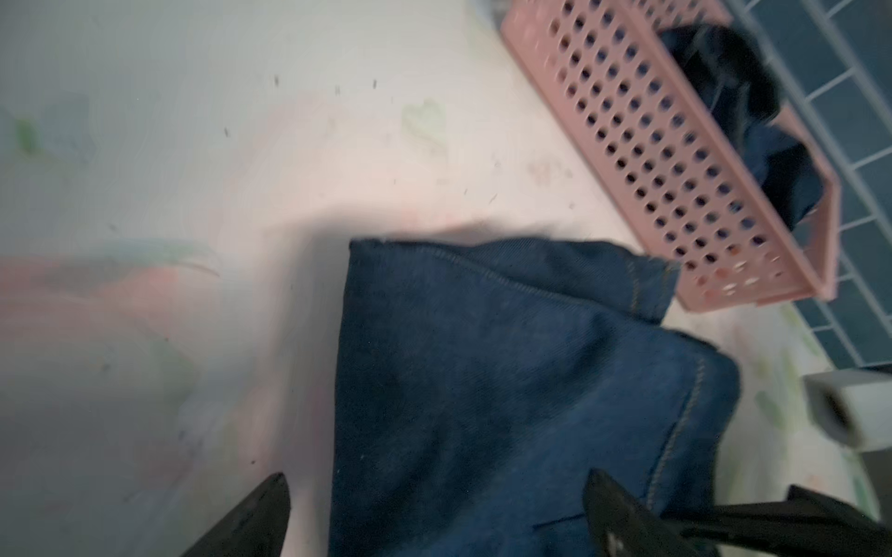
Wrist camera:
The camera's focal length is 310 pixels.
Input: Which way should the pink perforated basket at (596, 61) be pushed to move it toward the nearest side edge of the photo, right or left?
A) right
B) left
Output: A
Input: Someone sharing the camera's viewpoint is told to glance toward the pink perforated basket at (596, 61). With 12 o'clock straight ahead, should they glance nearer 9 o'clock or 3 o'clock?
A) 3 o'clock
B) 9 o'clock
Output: A
